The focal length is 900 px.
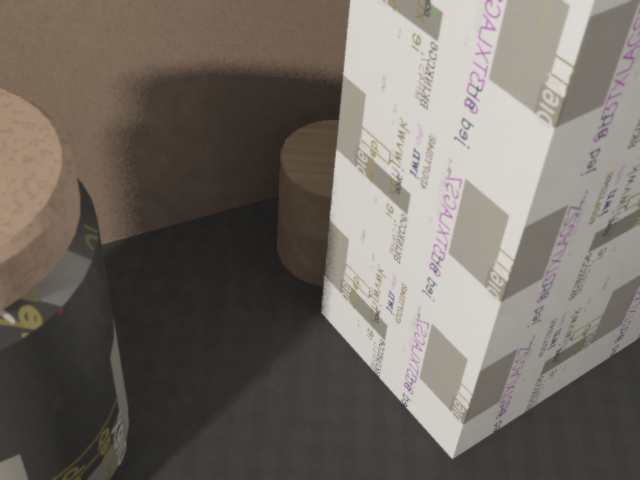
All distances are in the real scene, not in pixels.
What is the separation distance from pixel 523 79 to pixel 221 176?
0.16m

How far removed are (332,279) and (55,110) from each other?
97 millimetres

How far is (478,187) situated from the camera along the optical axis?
0.657ft

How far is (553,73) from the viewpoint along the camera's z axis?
0.17 meters

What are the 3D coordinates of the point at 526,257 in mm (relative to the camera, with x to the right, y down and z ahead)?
(47, 4, 203)

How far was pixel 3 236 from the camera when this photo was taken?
166 mm

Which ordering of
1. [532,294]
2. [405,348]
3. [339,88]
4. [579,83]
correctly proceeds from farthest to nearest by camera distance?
[339,88] → [405,348] → [532,294] → [579,83]

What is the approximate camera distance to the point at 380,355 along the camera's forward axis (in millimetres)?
271

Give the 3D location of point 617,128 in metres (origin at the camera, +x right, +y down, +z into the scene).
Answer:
(0.063, -0.024, 0.190)

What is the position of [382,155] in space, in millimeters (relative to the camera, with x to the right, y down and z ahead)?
(16, -21, 228)

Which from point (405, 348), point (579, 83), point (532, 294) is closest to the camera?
point (579, 83)

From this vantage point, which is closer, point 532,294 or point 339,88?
point 532,294

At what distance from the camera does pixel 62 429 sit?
0.20m

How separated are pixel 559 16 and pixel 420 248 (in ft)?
0.27

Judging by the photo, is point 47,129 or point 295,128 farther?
point 295,128

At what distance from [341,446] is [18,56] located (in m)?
0.14

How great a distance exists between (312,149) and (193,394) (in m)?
0.09

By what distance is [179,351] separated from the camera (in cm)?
28.1

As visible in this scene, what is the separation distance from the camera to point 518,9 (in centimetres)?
16.9

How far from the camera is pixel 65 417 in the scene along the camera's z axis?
0.656 ft

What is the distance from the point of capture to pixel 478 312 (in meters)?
0.22

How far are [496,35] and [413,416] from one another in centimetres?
13.1
